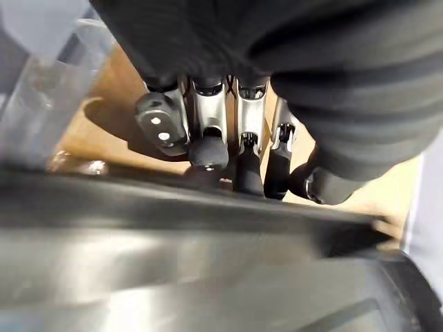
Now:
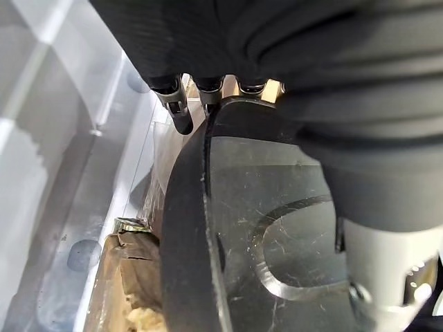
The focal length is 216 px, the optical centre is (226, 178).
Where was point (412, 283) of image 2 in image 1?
moved
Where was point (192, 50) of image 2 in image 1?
on the gripper
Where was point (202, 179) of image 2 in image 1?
moved
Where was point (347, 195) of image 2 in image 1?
on the gripper
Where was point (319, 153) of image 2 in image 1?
on the gripper
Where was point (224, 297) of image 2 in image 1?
moved
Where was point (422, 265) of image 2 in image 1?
moved
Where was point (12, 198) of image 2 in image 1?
out of view
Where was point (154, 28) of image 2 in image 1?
on the gripper
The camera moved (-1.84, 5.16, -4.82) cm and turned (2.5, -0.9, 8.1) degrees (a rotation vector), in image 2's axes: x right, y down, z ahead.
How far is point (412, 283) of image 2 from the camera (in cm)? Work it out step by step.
Same point in image 1: it moved, so can't triangulate
Estimated depth ≈ 6.8 cm
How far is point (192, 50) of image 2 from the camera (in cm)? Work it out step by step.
Same point in image 1: it moves with the camera, so can't triangulate
Estimated depth ≈ 7.4 cm
